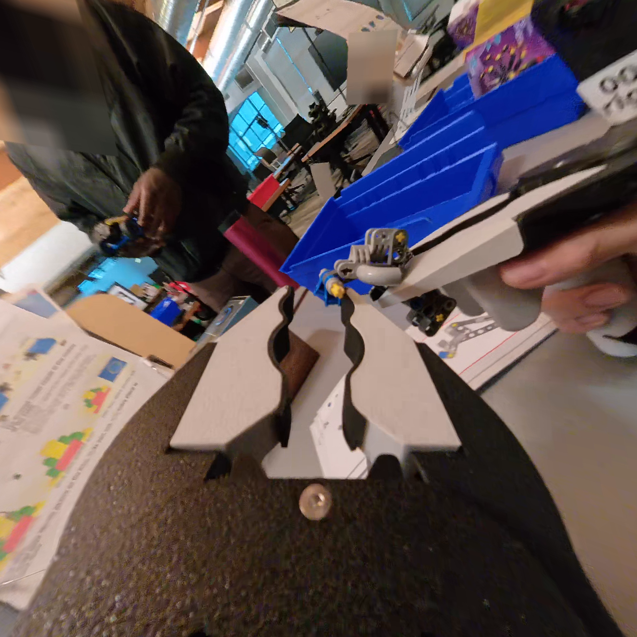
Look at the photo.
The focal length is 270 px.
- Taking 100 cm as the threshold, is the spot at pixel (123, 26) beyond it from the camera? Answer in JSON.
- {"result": false}
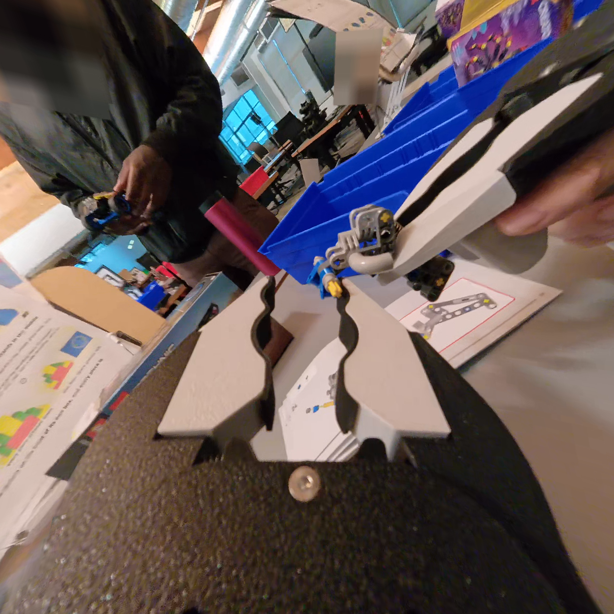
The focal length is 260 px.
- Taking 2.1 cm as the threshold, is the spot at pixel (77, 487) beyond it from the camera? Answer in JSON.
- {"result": true}
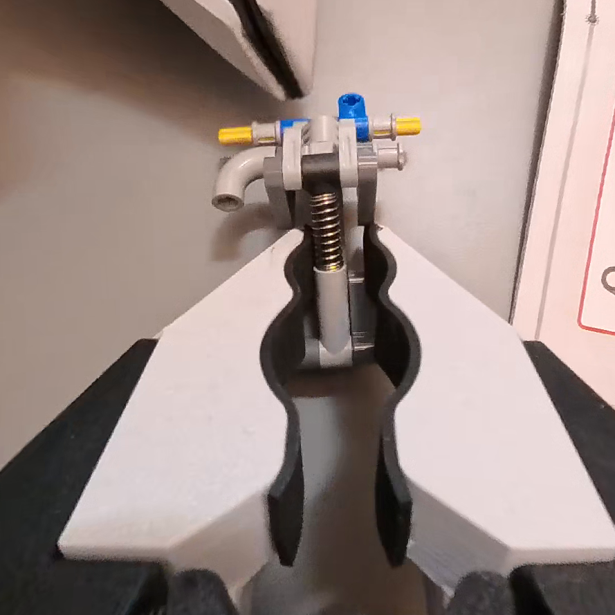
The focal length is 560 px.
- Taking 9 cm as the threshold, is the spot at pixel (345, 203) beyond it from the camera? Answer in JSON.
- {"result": true}
